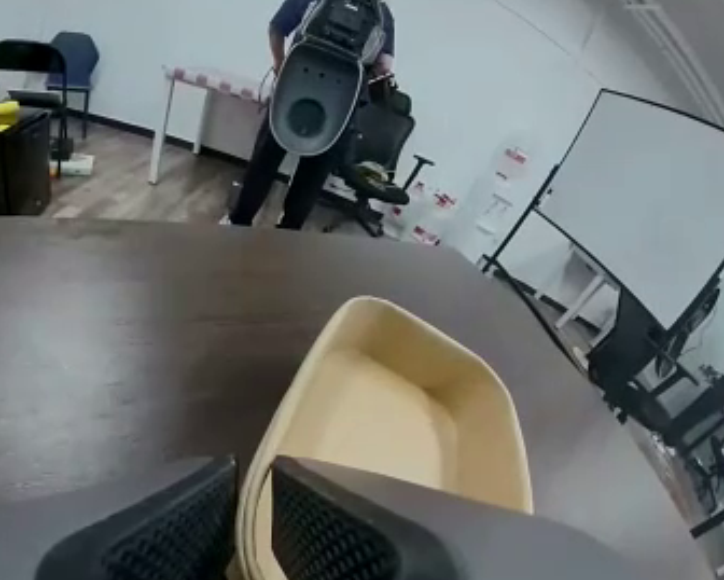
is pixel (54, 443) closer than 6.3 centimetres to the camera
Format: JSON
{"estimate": false}
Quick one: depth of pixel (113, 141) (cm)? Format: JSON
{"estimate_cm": 200.9}
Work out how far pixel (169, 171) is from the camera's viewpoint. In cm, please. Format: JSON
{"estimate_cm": 200.9}
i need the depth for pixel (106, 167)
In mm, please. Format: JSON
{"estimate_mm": 1668}
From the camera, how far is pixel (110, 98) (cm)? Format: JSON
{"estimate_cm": 204.0}
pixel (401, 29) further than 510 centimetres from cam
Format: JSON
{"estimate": false}
